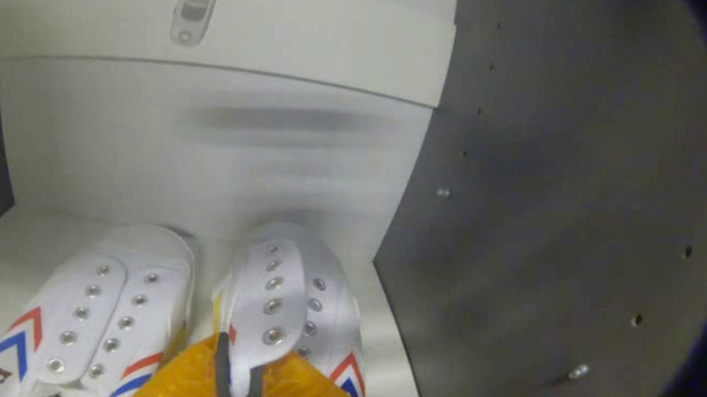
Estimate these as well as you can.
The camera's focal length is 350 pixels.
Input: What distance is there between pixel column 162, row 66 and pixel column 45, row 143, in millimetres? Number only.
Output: 126
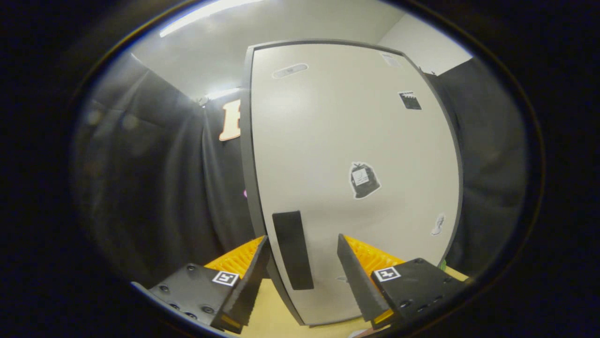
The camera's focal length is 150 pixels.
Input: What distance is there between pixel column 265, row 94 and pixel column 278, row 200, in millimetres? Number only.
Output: 168
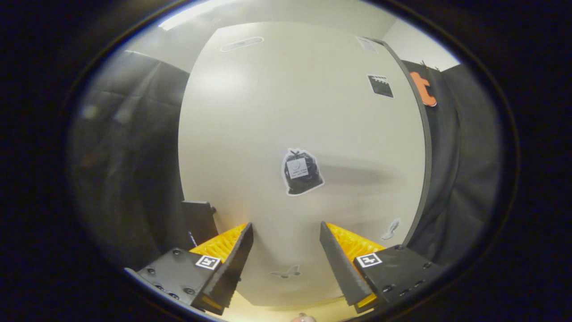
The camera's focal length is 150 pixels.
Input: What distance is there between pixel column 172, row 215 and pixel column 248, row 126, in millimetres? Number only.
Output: 740
